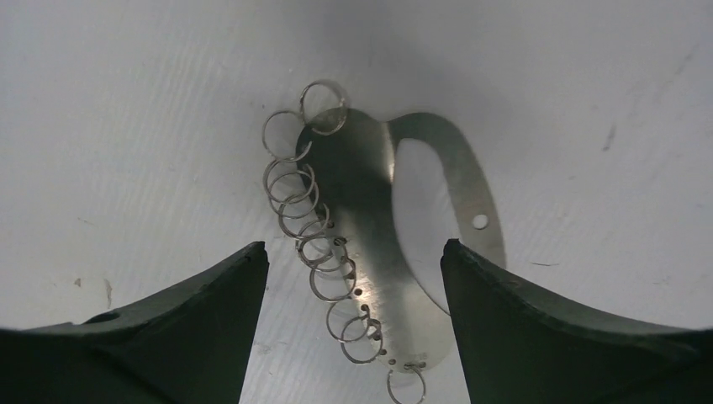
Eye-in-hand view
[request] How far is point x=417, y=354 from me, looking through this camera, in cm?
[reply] 21.0 centimeters
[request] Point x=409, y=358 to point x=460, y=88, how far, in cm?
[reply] 15.1 centimeters
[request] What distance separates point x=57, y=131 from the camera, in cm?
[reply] 17.5 centimeters
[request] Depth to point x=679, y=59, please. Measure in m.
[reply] 0.162 meters
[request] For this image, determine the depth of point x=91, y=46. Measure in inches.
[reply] 6.4 inches
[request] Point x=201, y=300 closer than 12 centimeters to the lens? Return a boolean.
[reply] true
